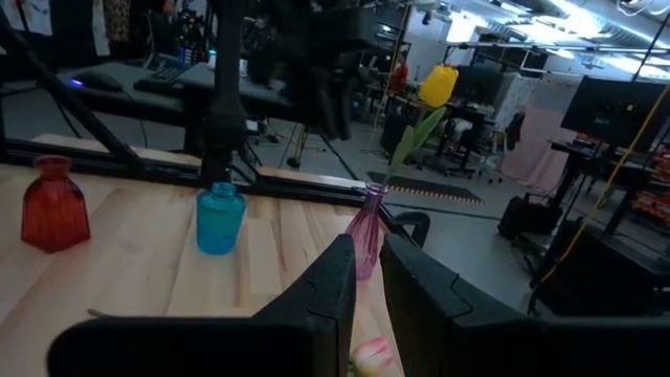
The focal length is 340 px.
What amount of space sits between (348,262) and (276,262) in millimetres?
445

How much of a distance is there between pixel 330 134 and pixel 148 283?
281 millimetres

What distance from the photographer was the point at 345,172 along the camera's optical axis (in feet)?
12.243

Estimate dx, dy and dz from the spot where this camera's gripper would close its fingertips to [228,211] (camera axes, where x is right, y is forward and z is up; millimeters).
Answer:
(-164, 364, -11)

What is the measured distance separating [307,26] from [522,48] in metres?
5.914

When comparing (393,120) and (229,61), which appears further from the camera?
(393,120)

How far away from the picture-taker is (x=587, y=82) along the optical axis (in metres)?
2.579

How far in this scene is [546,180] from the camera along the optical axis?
15.499 ft

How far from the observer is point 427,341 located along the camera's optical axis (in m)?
0.067

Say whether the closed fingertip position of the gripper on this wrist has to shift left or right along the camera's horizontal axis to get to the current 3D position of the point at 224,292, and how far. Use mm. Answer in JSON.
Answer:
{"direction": "left", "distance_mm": 153}

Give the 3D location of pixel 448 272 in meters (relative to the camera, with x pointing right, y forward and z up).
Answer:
(0.025, 0.078, -0.019)

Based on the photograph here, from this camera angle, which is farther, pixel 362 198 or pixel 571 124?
pixel 571 124

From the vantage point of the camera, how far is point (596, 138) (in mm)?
2414

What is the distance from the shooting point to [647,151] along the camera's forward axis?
2.038 m

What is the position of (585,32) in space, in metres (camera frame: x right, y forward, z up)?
(3.542, 4.806, 2.246)

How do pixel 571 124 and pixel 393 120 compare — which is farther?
pixel 393 120

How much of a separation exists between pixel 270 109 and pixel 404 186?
9.551 feet

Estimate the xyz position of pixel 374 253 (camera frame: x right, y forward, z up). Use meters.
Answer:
(0.055, 0.526, -0.099)

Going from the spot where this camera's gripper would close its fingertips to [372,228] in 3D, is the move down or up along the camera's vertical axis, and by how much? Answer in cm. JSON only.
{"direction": "down", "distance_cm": 4.0}

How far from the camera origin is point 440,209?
337.7 centimetres

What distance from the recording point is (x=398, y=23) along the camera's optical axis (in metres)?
5.338

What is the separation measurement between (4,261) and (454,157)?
5101 mm

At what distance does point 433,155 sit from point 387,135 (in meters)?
0.762

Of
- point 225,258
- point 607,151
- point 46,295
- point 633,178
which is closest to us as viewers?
point 46,295

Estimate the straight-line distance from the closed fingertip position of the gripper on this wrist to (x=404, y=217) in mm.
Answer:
614

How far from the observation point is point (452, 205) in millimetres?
3564

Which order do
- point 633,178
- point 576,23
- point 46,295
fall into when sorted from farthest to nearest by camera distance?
point 576,23
point 633,178
point 46,295
